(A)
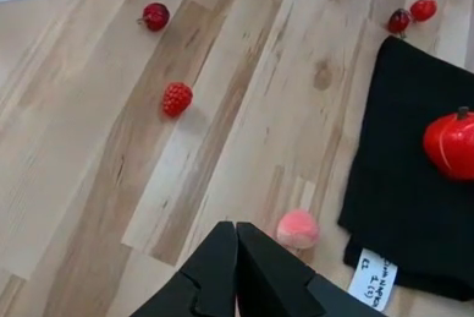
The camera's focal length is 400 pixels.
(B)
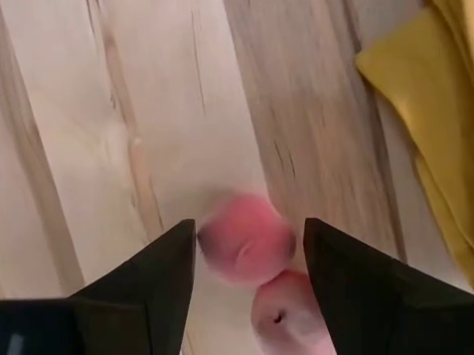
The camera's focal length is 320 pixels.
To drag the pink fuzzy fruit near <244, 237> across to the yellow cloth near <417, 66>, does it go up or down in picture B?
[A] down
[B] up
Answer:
[B]
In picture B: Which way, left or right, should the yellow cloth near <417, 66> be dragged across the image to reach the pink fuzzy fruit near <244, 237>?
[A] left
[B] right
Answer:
[A]
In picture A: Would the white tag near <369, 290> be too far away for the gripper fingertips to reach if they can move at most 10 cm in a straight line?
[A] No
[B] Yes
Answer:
[B]
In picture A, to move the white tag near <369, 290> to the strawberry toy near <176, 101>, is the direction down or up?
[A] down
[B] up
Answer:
[B]
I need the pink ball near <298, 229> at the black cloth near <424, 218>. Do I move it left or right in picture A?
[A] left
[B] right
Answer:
[B]
